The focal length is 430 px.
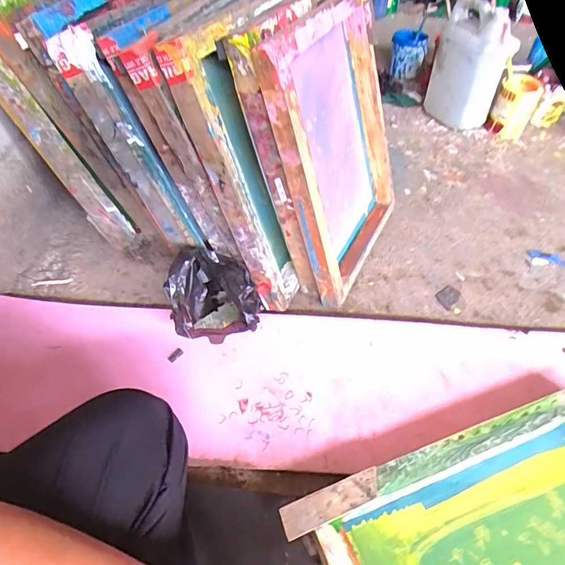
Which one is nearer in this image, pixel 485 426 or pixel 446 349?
pixel 485 426

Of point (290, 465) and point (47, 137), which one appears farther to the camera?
point (47, 137)

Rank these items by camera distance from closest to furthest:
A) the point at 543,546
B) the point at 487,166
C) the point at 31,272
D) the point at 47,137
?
the point at 543,546 < the point at 47,137 < the point at 31,272 < the point at 487,166

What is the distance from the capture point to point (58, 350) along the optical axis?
70.6cm

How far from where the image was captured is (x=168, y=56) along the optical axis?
1.750 feet

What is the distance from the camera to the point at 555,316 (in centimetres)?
80.8

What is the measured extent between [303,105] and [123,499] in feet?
1.882

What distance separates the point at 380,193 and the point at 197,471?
0.665 metres

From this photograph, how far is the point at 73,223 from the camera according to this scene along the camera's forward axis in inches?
35.01

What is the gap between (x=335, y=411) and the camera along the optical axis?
662 millimetres

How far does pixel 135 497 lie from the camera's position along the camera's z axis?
0.437 m

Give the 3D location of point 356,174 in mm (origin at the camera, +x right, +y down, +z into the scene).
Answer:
(146, -214, 862)

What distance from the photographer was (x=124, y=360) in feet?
2.300

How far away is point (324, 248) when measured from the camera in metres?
0.722

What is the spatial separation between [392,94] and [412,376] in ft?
3.136

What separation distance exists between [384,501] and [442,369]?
0.771 ft

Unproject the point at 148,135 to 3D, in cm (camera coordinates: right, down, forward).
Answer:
(-19.5, -21.5, 63.5)

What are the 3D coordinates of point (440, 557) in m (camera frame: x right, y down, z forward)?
(0.193, 0.335, 0.530)

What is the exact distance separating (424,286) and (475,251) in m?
0.164

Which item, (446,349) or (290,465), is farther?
(446,349)

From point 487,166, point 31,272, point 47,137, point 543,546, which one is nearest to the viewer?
point 543,546

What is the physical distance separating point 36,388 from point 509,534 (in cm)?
68.8

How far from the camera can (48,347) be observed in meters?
0.704
